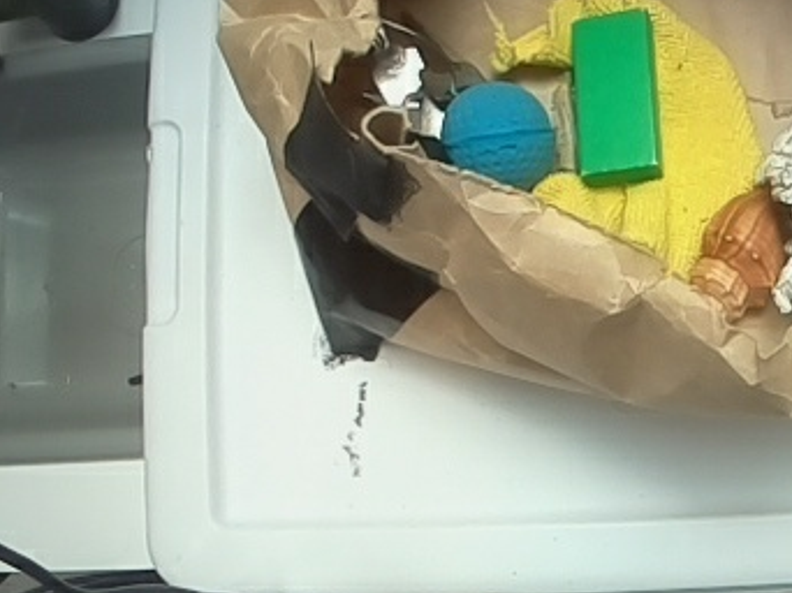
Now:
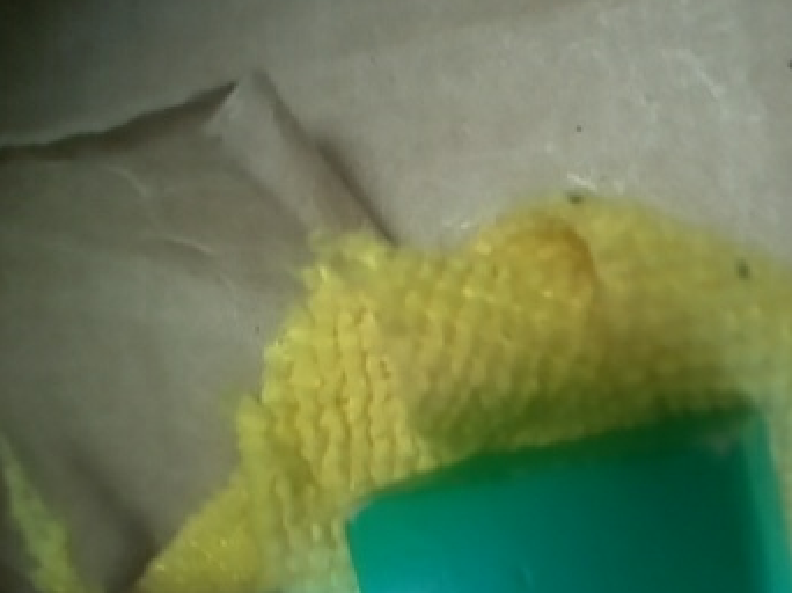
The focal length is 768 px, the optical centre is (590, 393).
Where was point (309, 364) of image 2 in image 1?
[561, 10]
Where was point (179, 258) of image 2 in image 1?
out of view
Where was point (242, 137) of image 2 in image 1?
out of view
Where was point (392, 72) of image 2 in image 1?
out of view
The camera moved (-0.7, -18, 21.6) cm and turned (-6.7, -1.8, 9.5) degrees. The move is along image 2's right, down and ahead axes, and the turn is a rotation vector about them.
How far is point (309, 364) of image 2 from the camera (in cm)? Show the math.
Match in image 1: (561, 10)
Lens distortion: small
Corrected for the turn = (561, 10) rotated by (6.7, 1.8, -9.5) degrees = (509, -99)
Shift in y = -99 − 364 = -463 px
Pixels from centre = -99 − 393 = -492 px
Depth = (focal length × move down − pixels from centre × move ahead) ÷ shift = (768 × (-18) − (-492) × 21.6) ÷ (-463) = (-13824 − (-10627.2)) ÷ (-463) = -3196.8 ÷ (-463) = 6.9 cm
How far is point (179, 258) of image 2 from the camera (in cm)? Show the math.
Match in image 1: out of view, so can't triangulate
Estimated depth ≈ 7.0 cm
